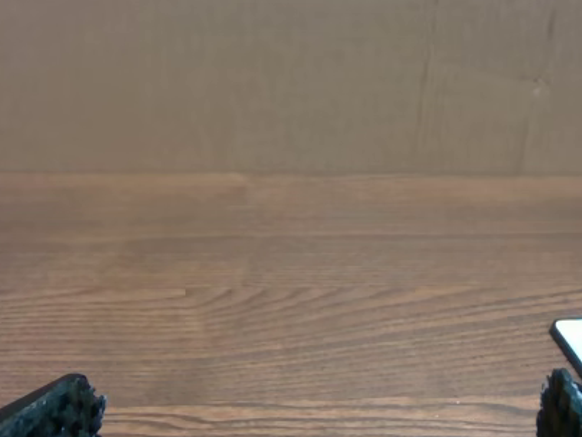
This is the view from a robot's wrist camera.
lens-to-spot at [43, 413] distance: 3.2 inches
the spot at [299, 378] depth value: 12.3 inches
d(the spot at [299, 378], the spot at [444, 301]): 5.8 inches
Euclidean distance the spot at [441, 56] to the spot at [3, 286]: 20.3 inches
the spot at [375, 9] distance to camera: 21.0 inches
farther of the spot at [441, 56] and the spot at [266, 246]: The spot at [441, 56]
the spot at [3, 286] z-depth: 16.1 inches
lens-to-spot at [444, 301] distance: 15.0 inches
